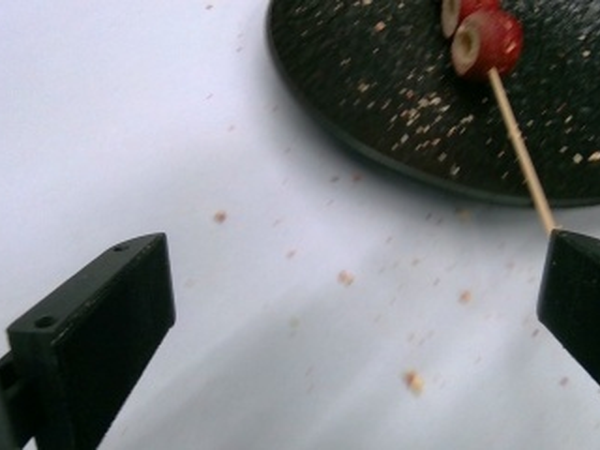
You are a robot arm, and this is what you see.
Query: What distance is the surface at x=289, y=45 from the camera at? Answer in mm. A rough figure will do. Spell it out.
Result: One hundred eighty-six millimetres.
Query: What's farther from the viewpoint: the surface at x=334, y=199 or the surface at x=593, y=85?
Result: The surface at x=593, y=85.
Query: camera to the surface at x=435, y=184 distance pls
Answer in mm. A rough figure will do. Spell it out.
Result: One hundred forty-five millimetres.
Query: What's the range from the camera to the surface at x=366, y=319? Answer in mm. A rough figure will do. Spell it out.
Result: One hundred forty-one millimetres.
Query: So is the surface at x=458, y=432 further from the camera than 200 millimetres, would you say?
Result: No.
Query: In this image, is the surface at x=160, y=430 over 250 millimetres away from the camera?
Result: No.
